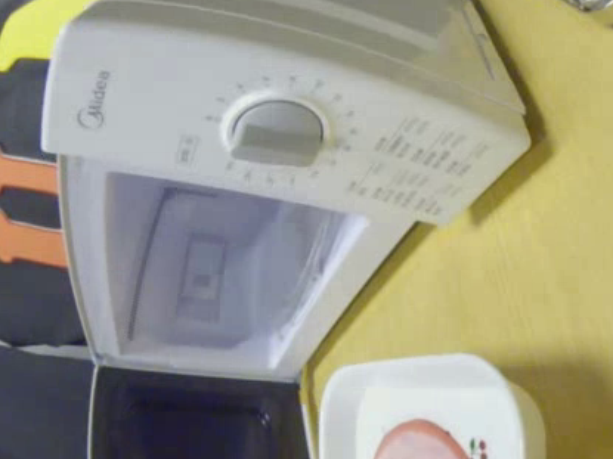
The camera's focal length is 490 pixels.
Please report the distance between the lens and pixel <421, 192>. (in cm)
Roughly 24.2 centimeters.

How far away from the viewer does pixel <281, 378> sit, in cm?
It's 52.2 centimeters away.

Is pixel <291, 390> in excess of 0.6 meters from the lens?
no

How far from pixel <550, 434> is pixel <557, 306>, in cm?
Straight line: 6.8 centimeters.

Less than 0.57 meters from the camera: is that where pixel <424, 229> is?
yes

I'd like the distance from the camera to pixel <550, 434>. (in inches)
6.6 inches, roughly.

